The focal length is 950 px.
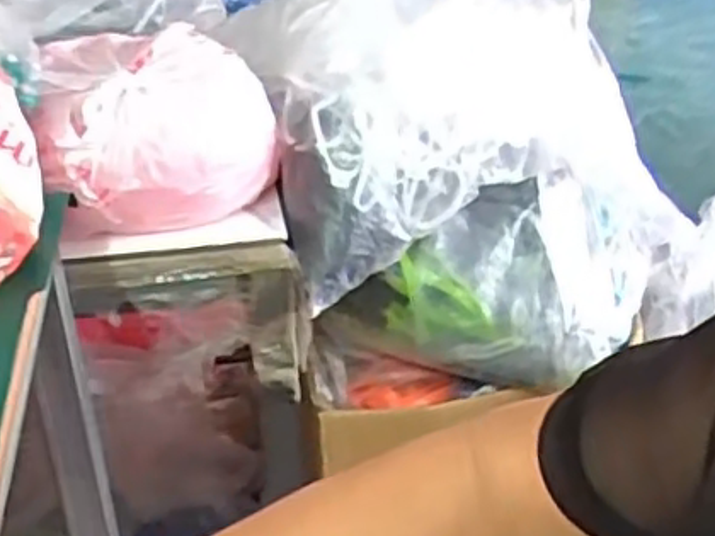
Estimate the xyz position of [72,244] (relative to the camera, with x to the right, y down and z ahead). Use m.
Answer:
(-0.249, -0.021, 0.831)

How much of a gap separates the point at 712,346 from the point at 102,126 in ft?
1.847

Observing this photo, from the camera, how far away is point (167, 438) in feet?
4.322

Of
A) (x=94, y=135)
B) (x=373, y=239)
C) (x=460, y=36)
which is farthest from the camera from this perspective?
(x=460, y=36)

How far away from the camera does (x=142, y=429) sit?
130.3cm

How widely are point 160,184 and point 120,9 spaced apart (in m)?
0.335

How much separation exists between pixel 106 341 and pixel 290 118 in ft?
0.868

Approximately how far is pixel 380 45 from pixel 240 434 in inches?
31.48

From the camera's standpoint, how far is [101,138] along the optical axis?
30.07 inches

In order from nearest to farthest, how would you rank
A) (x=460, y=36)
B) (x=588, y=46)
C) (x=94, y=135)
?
(x=94, y=135) < (x=460, y=36) < (x=588, y=46)

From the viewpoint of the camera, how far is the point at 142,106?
2.566ft

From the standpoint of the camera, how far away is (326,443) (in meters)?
0.928

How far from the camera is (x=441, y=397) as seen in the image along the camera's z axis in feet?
3.329

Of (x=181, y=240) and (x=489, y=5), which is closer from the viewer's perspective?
(x=181, y=240)

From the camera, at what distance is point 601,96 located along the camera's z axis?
136.4 cm

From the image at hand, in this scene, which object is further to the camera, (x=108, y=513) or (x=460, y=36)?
(x=460, y=36)

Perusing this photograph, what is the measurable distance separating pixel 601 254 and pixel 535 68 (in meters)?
0.290

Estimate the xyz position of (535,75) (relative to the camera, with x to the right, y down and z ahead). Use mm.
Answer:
(226, -245, 1209)

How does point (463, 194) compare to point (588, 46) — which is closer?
point (463, 194)

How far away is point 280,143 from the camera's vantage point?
86.1 centimetres

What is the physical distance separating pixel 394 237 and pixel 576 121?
56.1 centimetres

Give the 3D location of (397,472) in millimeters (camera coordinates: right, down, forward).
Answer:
(17, 88, 405)

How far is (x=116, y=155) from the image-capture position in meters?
0.763
